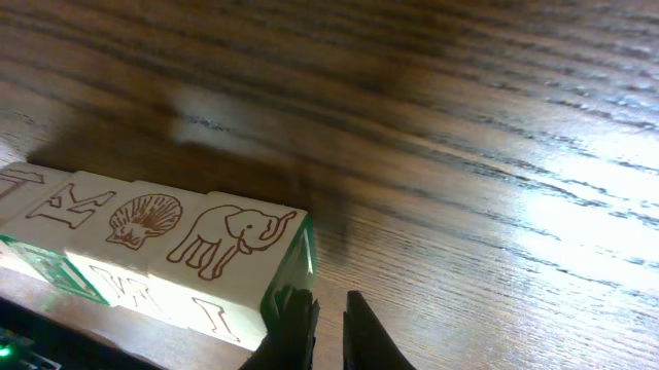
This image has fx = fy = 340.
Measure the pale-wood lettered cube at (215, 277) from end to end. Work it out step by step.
Physical span ≈ 3.8 cm
Edge pixels: (196, 330), (244, 199)
Apparent span = sqrt((244 - 196)^2 + (330 - 199)^2) = 140 px
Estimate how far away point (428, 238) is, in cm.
8.0
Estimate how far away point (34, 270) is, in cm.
11.6
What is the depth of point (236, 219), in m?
0.09
